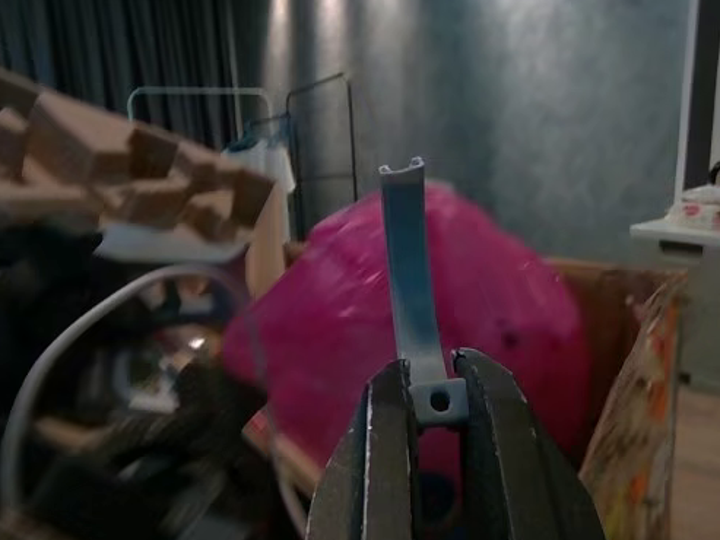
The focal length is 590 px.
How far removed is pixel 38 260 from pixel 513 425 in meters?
0.243

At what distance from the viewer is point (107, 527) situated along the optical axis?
0.163m

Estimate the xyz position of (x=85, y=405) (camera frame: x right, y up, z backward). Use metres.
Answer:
(-0.123, -0.061, -0.268)

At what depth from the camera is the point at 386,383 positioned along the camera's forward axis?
0.096 metres

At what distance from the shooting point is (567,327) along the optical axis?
23.0 centimetres

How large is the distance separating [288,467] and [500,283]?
102 millimetres

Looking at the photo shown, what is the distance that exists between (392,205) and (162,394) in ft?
0.680

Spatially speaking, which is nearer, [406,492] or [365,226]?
[406,492]

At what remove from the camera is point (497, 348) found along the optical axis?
20.7cm

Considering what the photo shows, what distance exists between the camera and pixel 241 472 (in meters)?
0.202

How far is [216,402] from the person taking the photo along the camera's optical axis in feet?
0.702

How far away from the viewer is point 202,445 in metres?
0.201

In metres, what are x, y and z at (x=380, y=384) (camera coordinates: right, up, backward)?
(0.003, -0.018, -0.095)

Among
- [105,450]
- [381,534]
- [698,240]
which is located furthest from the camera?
[698,240]

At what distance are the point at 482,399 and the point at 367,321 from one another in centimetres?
10.3

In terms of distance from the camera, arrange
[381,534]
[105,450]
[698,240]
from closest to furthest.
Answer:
[381,534] → [105,450] → [698,240]

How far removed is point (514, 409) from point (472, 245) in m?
0.141

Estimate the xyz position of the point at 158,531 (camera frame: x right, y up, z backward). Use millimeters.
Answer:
(-59, -76, -172)

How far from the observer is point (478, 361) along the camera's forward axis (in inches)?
3.91

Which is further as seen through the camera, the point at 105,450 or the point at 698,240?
the point at 698,240

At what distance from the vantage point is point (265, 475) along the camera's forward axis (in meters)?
0.207

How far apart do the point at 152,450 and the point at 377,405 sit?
0.132 metres
